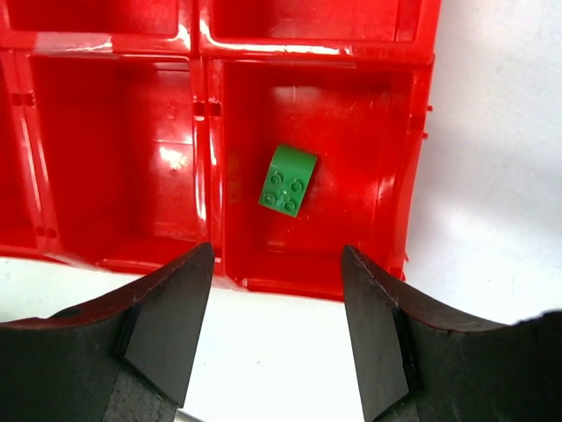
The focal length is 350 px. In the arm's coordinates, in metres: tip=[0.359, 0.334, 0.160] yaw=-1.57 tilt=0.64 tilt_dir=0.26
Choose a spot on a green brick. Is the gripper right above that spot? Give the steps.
Green brick: pixel (291, 166)
Where the gripper would land: (313, 190)
Error right in the image ≈ -0.014 m
Error up in the image ≈ 0.021 m
Image right, in the arm's axes = (cos(yaw), sin(yaw)) = (cos(-1.57), sin(-1.57)) = (0.001, -1.000)
Image up, in the arm's axes = (-sin(yaw), cos(yaw)) = (1.000, 0.001)
Move = error right * image right + error up * image up = -0.014 * (0.001, -1.000) + 0.021 * (1.000, 0.001) = (0.021, 0.014) m
New position = tip + move = (0.359, 0.334) + (0.021, 0.014) = (0.380, 0.348) m
Length of the move = sqrt(0.021^2 + 0.014^2) = 0.025 m
Lined up (within 0.02 m)? 0.025 >= 0.02, so no
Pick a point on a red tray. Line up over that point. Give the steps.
Red tray: pixel (149, 110)
Where the gripper would land: (313, 190)
Error right in the image ≈ -0.133 m
Error up in the image ≈ 0.062 m
Image right, in the arm's axes = (cos(yaw), sin(yaw)) = (cos(-1.57), sin(-1.57)) = (0.001, -1.000)
Image up, in the arm's axes = (-sin(yaw), cos(yaw)) = (1.000, 0.001)
Move = error right * image right + error up * image up = -0.133 * (0.001, -1.000) + 0.062 * (1.000, 0.001) = (0.062, 0.133) m
New position = tip + move = (0.359, 0.334) + (0.062, 0.133) = (0.421, 0.467) m
Length of the move = sqrt(0.062^2 + 0.133^2) = 0.147 m
Already lined up (within 0.02 m)? 0.147 >= 0.02, so no
